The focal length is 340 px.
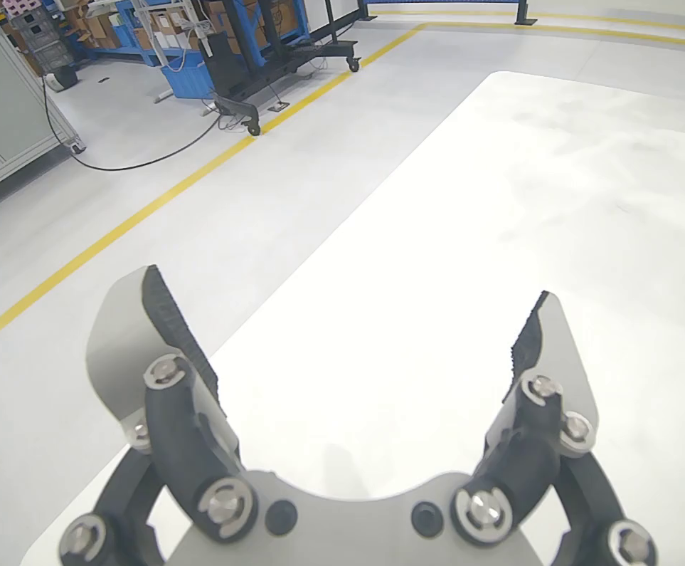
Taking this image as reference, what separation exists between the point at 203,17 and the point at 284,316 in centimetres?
263.4

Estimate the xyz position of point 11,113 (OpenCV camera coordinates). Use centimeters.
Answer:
(-217.2, -110.7, 213.0)

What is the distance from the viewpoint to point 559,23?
2.382m

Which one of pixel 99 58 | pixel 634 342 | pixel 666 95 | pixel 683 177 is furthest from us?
pixel 99 58

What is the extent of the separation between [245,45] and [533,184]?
234.3cm

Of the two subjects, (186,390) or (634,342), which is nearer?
(186,390)

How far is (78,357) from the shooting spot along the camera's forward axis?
121.7cm

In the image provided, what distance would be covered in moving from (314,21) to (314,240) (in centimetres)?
264.7

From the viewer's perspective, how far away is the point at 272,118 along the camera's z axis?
215.6 cm

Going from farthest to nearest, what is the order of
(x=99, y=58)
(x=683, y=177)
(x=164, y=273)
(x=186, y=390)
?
(x=99, y=58), (x=164, y=273), (x=683, y=177), (x=186, y=390)

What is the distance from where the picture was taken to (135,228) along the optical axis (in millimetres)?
1672

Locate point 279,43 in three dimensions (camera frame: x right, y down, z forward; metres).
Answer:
(-0.436, -1.656, 2.306)

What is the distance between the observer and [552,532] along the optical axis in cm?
21.8

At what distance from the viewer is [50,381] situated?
1.169 metres

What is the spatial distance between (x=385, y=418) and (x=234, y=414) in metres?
0.135

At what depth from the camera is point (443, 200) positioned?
449 mm

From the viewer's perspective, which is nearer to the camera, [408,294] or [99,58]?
[408,294]

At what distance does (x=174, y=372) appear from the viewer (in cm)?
8.3

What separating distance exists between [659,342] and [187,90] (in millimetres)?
3206

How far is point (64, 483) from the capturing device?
93.1 cm

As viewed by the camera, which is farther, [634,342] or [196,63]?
[196,63]

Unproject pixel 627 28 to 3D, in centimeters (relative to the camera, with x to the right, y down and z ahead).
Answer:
(201.8, -180.7, 214.1)

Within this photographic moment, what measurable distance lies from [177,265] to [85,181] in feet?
4.255
